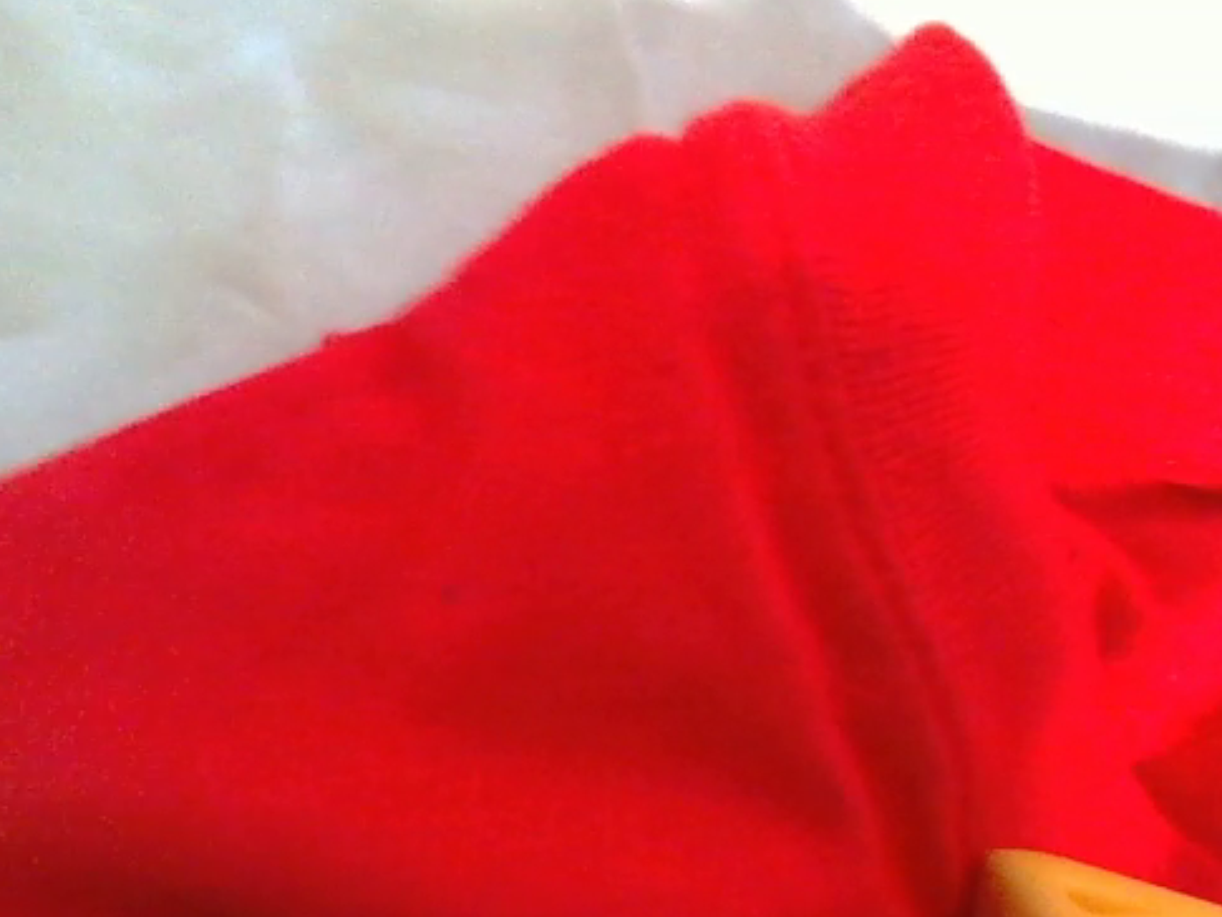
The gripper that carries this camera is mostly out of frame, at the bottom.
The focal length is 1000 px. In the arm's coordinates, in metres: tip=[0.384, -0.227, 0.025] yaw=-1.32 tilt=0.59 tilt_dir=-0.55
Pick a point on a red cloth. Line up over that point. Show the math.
Red cloth: at (512, 714)
Where the gripper would land: (714, 894)
Gap right in the picture ≈ -0.020 m
Gap up in the picture ≈ 0.020 m
Picture right, in the arm's axes = (cos(yaw), sin(yaw)) = (cos(-1.32), sin(-1.32)) = (0.248, -0.969)
Picture up, in the arm's axes = (-sin(yaw), cos(yaw)) = (0.969, 0.248)
Move = gap right × picture right + gap up × picture up = -0.020 × (0.248, -0.969) + 0.020 × (0.969, 0.248) = (0.014, 0.024) m
Goal = tip + move = (0.384, -0.227) + (0.014, 0.024) = (0.398, -0.203) m
Distance to move = √(0.014² + 0.024²) = 0.028 m
Lined up to begin with (within 0.02 m)? 0.028 ≥ 0.02, so no
